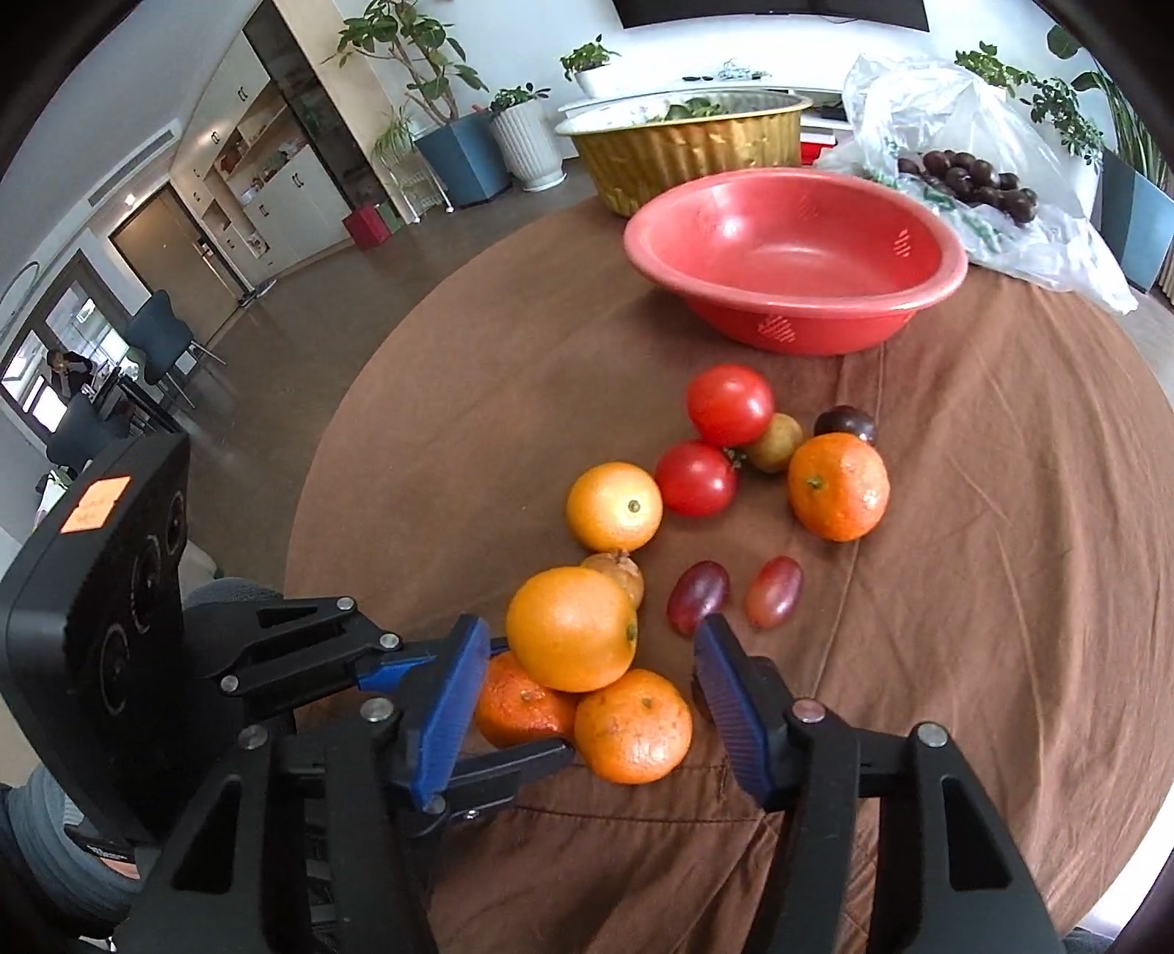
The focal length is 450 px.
Does the big orange at (570,628) surpass 9 centimetres in width?
[A] Yes
[B] No
=> B
Which is farther from the spot the photo was taken from, the big orange at (570,628) or the red bowl at (795,213)?
[A] the big orange
[B] the red bowl
=> B
